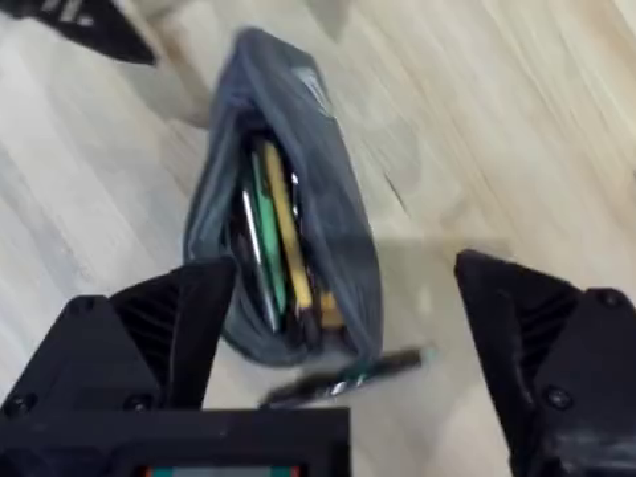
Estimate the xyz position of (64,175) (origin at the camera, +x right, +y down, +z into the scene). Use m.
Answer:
(-0.188, -0.047, 0.370)

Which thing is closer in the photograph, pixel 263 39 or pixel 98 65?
pixel 263 39

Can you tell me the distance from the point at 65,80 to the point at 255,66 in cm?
17.6

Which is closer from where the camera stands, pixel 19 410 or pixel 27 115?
pixel 19 410

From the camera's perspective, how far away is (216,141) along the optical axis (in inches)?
11.28

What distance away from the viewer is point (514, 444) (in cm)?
14.3

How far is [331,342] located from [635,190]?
0.868ft

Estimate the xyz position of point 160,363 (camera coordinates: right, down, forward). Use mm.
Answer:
(-47, 38, 149)

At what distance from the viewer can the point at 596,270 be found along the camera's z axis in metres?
0.368

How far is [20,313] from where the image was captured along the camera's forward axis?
1.221ft

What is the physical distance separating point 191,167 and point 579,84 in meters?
0.307

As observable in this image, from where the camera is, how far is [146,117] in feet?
1.210

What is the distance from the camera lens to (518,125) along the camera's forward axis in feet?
1.205

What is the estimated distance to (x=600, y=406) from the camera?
5.01 inches

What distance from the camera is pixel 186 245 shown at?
10.96 inches

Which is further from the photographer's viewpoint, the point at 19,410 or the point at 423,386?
the point at 423,386

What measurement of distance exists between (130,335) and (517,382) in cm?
12.0
